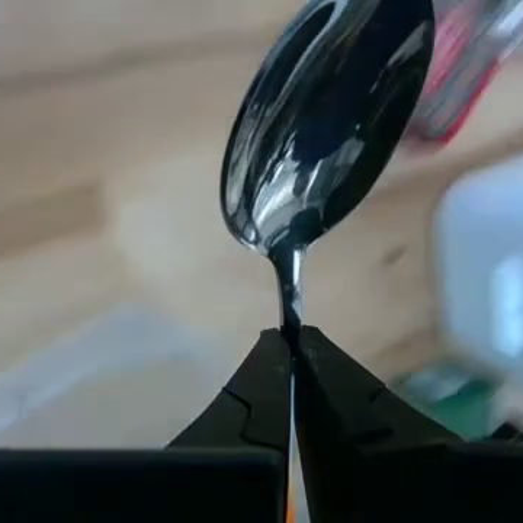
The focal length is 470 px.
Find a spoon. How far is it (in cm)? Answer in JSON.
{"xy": [339, 82], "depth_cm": 10.2}
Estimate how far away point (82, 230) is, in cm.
22.0
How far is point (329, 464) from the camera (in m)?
0.069
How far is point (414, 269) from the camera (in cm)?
31.2
